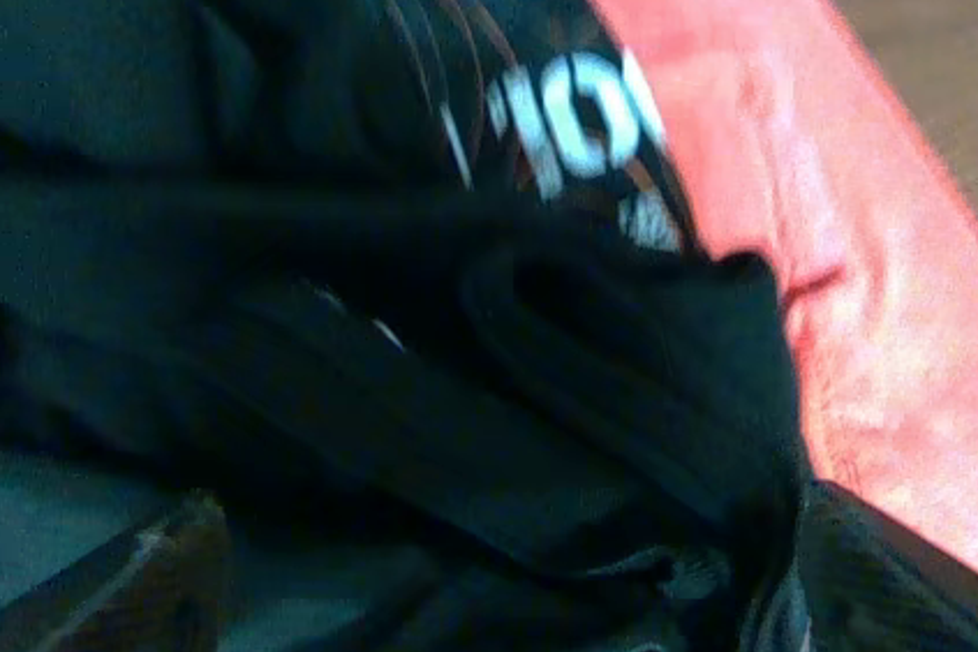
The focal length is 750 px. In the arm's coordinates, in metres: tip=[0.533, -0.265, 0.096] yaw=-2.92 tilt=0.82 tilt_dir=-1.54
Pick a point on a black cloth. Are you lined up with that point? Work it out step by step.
Black cloth: pixel (253, 273)
Where the gripper would land if it went straight down: (442, 553)
Gap right in the image ≈ -0.043 m
Gap up in the image ≈ 0.055 m
Image right, in the arm's axes = (cos(yaw), sin(yaw)) = (cos(-2.92), sin(-2.92)) = (-0.976, -0.220)
Image up, in the arm's axes = (-sin(yaw), cos(yaw)) = (0.220, -0.976)
Move = gap right × image right + gap up × image up = -0.043 × (-0.976, -0.220) + 0.055 × (0.220, -0.976) = (0.054, -0.044) m
New position = tip + move = (0.533, -0.265) + (0.054, -0.044) = (0.587, -0.309) m
Length of the move = √(0.054² + (-0.044)²) = 0.070 m
Lined up (within 0.02 m)? 0.070 ≥ 0.02, so no
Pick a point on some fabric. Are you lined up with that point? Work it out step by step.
Fabric: pixel (946, 412)
Where the gripper would land if it went straight down: (442, 553)
Gap right in the image ≈ 0.155 m
Gap up in the image ≈ 0.041 m
Image right, in the arm's axes = (cos(yaw), sin(yaw)) = (cos(-2.92), sin(-2.92)) = (-0.976, -0.220)
Image up, in the arm's axes = (-sin(yaw), cos(yaw)) = (0.220, -0.976)
Move = gap right × image right + gap up × image up = 0.155 × (-0.976, -0.220) + 0.041 × (0.220, -0.976) = (-0.142, -0.074) m
New position = tip + move = (0.533, -0.265) + (-0.142, -0.074) = (0.391, -0.339) m
Length of the move = √((-0.142)² + (-0.074)²) = 0.160 m
Lined up (within 0.02 m)? 0.160 ≥ 0.02, so no
